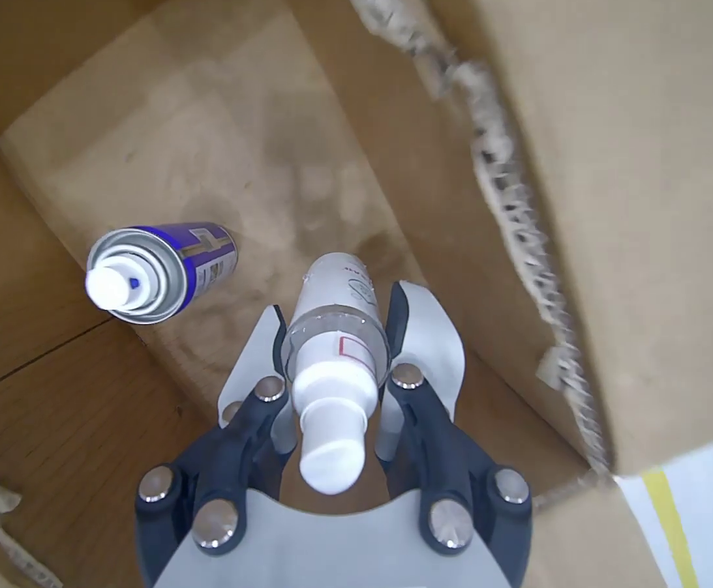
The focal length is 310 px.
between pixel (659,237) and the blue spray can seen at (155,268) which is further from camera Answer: The blue spray can seen at (155,268)
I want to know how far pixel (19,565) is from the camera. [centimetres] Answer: Around 11.5cm
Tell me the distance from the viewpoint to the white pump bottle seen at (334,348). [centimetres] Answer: Around 8.9cm
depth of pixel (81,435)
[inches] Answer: Around 6.7in
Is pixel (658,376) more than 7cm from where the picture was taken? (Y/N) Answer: Y
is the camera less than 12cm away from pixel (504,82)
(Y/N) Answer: Y
